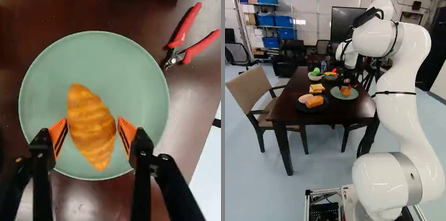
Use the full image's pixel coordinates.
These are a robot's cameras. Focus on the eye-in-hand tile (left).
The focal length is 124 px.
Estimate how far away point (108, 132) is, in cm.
16.1
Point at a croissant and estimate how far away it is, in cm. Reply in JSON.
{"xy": [93, 127], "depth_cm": 15.6}
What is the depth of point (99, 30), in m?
0.212
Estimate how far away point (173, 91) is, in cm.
23.4
